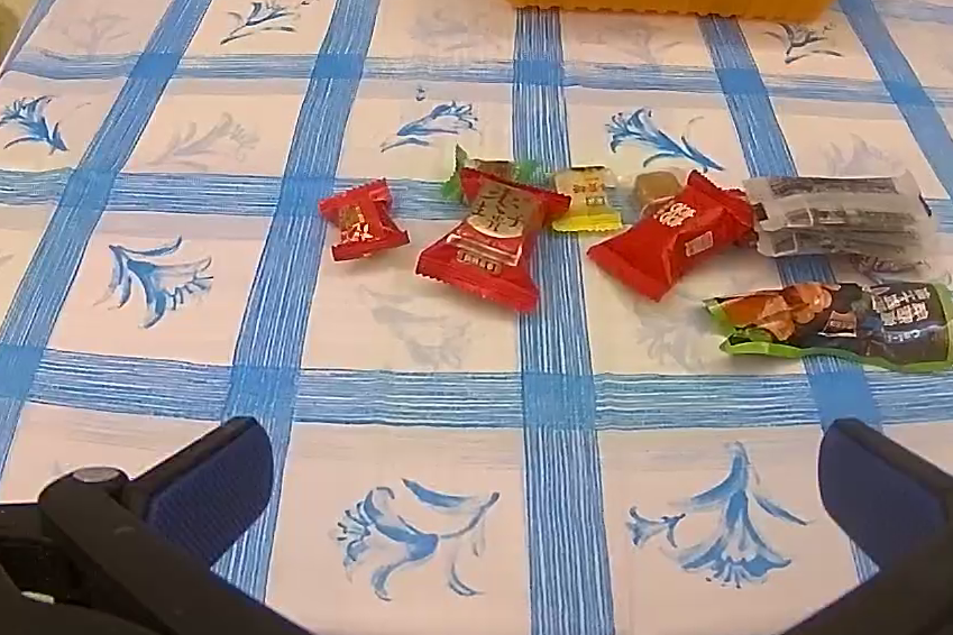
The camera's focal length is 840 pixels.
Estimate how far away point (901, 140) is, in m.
0.455
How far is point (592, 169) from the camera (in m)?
0.397
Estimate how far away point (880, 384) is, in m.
0.329
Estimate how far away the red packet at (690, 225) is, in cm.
37.4
